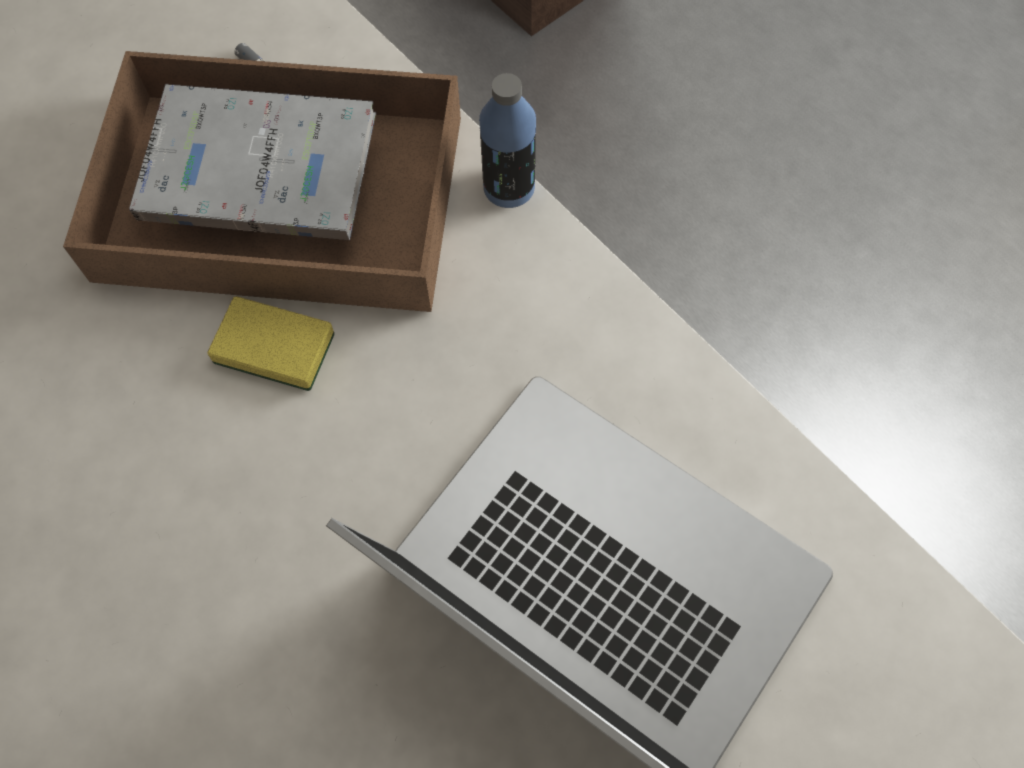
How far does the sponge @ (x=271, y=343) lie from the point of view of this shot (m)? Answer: 1.116
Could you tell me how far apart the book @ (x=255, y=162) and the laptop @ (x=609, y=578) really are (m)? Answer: 0.579
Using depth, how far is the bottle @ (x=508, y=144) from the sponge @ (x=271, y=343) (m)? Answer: 0.322
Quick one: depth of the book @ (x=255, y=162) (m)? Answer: 1.153
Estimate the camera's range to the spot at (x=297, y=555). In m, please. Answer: 1.048
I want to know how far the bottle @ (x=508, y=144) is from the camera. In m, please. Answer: 1.103
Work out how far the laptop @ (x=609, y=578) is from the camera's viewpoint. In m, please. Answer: 1.022
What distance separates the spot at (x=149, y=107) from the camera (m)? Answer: 1.271
